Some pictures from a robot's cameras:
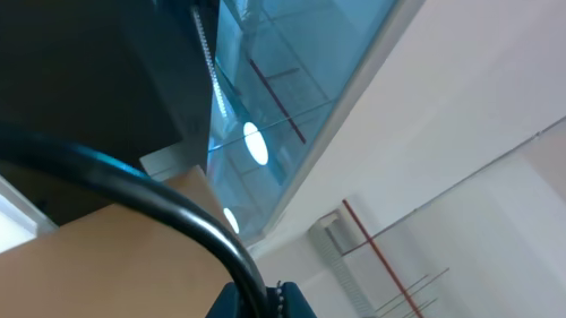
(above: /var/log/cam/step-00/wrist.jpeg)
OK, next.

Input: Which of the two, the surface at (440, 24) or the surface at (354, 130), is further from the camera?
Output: the surface at (354, 130)
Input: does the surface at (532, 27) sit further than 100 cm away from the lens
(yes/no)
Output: yes
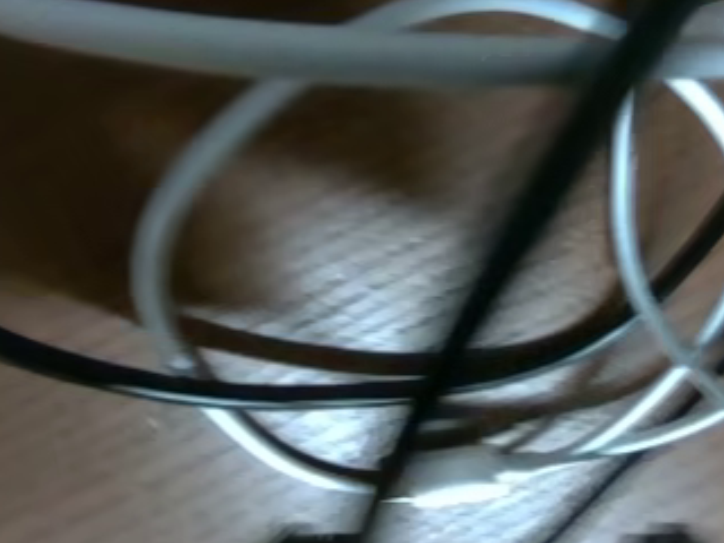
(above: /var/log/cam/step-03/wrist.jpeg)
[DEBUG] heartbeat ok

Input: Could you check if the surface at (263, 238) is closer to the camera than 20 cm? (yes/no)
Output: yes
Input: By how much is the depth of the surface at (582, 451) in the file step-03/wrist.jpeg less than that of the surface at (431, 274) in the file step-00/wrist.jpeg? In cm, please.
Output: 259 cm
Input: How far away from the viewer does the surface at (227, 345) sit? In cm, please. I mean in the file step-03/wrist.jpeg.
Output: 13 cm
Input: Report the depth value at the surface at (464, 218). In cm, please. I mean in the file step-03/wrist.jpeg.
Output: 13 cm
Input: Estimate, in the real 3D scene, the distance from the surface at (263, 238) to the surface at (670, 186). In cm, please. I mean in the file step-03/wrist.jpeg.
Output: 7 cm
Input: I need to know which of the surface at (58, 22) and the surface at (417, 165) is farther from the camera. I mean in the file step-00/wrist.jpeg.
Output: the surface at (417, 165)
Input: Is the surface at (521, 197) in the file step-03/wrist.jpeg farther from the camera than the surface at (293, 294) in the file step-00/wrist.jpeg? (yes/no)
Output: yes
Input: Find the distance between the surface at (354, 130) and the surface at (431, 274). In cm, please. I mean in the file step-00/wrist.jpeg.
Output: 178 cm
